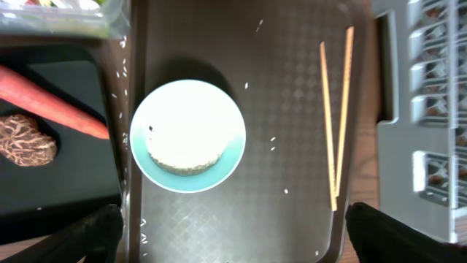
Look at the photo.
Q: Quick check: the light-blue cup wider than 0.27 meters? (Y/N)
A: N
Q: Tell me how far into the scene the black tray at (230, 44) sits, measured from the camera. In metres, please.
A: Estimated at 0.296 meters.
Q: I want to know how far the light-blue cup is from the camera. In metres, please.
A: Roughly 0.271 meters.
